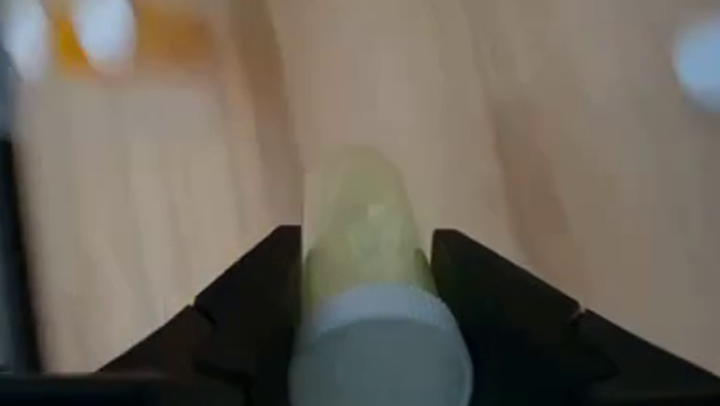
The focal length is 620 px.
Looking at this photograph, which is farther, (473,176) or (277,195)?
(277,195)

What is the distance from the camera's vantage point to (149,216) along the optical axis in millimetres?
415

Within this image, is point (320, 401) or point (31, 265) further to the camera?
point (31, 265)

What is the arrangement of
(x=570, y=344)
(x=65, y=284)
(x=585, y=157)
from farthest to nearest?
1. (x=65, y=284)
2. (x=585, y=157)
3. (x=570, y=344)

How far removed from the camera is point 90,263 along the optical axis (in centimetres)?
44.7

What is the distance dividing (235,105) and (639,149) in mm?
227

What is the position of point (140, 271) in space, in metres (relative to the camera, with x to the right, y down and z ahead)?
(-0.152, 0.047, 0.420)

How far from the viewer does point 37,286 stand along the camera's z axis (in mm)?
478

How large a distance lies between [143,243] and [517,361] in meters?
0.382

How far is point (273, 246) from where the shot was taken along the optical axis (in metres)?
0.096

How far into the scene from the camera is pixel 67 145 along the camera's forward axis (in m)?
0.458

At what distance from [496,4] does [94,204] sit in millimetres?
316

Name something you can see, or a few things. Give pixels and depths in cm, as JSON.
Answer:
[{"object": "white-capped bottle", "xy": [370, 324], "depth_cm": 8.3}]

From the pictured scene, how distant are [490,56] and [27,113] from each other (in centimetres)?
38.3

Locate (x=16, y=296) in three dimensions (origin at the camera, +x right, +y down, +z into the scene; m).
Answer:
(-0.270, 0.073, 0.472)

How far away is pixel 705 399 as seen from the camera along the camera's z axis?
4.6cm

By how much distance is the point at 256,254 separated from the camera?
0.303 ft

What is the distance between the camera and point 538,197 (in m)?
0.290
